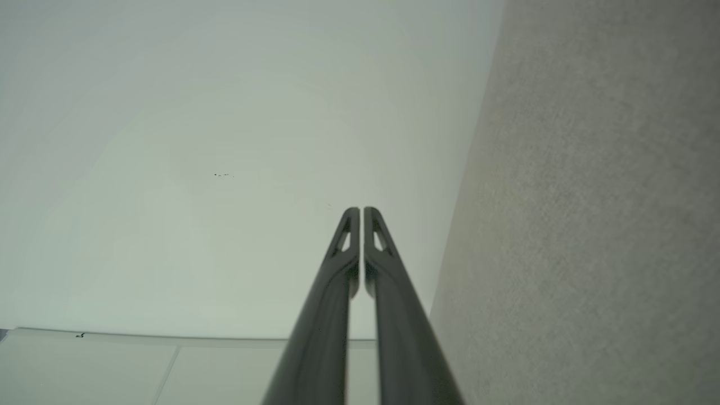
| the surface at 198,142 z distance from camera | 19.4 inches |
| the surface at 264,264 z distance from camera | 25.4 inches |
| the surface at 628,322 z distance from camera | 5.1 inches |
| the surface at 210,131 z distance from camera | 19.0 inches |
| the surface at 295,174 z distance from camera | 20.8 inches |
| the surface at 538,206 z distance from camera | 7.8 inches |
